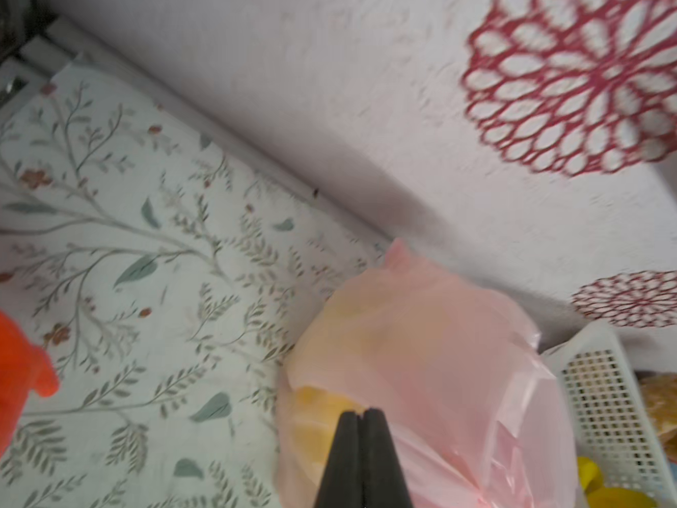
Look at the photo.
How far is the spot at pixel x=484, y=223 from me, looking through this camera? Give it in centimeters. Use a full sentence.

By my estimate, the spot at pixel x=484, y=223 is 38.0 centimeters from the camera.

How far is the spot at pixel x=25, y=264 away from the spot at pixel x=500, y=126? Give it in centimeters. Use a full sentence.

Between the spot at pixel x=25, y=264 and the spot at pixel x=500, y=126, the distance is 35.8 centimeters.

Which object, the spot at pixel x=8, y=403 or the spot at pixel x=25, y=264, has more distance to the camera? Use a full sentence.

Comparing the spot at pixel x=25, y=264 and the spot at pixel x=8, y=403, the more distant object is the spot at pixel x=25, y=264.

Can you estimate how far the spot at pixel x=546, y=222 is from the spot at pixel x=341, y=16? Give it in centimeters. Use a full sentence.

Measured point to point, the spot at pixel x=341, y=16 and the spot at pixel x=546, y=222 are 28.3 centimeters apart.

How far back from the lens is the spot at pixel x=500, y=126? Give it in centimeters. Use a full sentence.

From the viewpoint of this photo, the spot at pixel x=500, y=126 is 26.9 centimeters away.

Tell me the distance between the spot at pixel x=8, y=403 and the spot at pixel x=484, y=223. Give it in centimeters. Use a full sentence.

The estimated distance from the spot at pixel x=484, y=223 to the spot at pixel x=8, y=403 is 39.2 centimeters.

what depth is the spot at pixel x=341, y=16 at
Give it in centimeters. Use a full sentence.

Along the camera's viewing axis, the spot at pixel x=341, y=16 is 23.2 centimeters out.

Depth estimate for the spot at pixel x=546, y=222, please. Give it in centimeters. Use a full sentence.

The depth of the spot at pixel x=546, y=222 is 35.1 centimeters.

